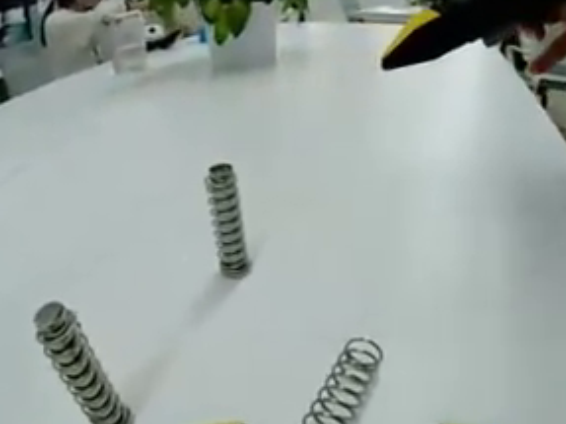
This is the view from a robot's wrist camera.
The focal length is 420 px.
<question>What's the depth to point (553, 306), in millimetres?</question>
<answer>170 millimetres</answer>
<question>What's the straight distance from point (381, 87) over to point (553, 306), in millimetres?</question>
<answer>464 millimetres</answer>
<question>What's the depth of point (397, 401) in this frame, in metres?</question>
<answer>0.140 metres</answer>
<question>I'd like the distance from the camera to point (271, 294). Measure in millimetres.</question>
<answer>202 millimetres</answer>
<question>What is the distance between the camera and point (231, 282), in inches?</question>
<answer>8.3 inches</answer>
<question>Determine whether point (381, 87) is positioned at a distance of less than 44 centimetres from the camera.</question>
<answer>no</answer>
